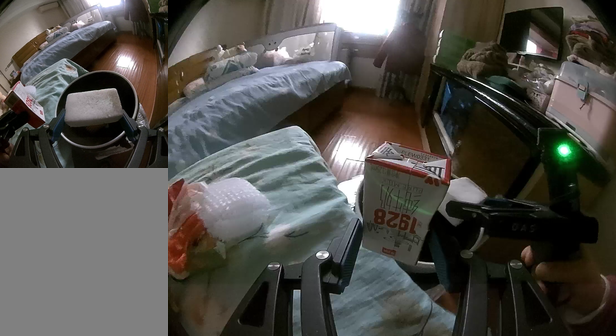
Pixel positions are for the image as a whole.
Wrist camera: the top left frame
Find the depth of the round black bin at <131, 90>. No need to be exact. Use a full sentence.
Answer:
Seen from the camera, the round black bin at <131, 90> lies at a depth of 14cm.
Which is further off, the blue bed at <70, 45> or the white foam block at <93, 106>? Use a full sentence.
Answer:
Looking at the blue bed at <70, 45> and the white foam block at <93, 106>, the one further back is the blue bed.
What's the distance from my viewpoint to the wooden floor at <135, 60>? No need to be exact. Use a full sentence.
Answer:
Seen from the camera, the wooden floor at <135, 60> lies at a depth of 82cm.
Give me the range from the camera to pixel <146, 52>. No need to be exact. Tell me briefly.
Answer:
The z-distance from the camera to pixel <146, 52> is 83cm.
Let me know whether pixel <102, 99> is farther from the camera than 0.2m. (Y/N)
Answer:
N
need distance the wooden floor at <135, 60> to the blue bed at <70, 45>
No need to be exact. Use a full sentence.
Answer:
The 3D distance between the wooden floor at <135, 60> and the blue bed at <70, 45> comes to 80cm.
